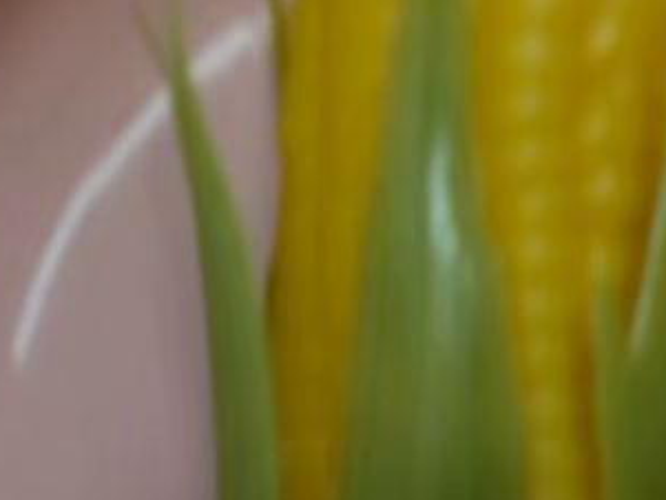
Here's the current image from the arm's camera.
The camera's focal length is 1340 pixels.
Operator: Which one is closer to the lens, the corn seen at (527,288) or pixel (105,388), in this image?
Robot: corn seen at (527,288)
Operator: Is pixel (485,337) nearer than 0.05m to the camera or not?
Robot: No
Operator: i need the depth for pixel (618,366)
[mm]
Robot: 113
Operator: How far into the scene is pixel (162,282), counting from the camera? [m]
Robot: 0.144
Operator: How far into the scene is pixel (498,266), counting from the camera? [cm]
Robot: 11.3
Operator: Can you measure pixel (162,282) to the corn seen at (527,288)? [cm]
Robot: 4.7
